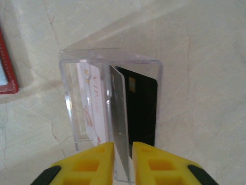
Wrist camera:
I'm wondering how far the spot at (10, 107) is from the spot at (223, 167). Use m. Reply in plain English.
The straight-line distance between the spot at (223, 167) and the spot at (10, 107) is 0.276 m.
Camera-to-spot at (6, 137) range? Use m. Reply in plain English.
The spot at (6, 137) sits 0.181 m from the camera.
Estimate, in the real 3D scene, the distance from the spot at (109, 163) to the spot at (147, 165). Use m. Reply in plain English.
The spot at (109, 163) and the spot at (147, 165) are 0.017 m apart.
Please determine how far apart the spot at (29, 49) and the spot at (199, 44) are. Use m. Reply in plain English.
distance from the spot at (29, 49) to the spot at (199, 44) is roughly 0.161 m
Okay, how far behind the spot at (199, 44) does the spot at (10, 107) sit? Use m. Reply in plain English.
The depth of the spot at (10, 107) exceeds that of the spot at (199, 44) by 0.024 m.
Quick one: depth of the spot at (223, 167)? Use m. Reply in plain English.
The camera's distance to the spot at (223, 167) comes out to 0.202 m.
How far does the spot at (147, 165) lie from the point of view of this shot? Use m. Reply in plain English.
The estimated depth of the spot at (147, 165) from the camera is 0.064 m.
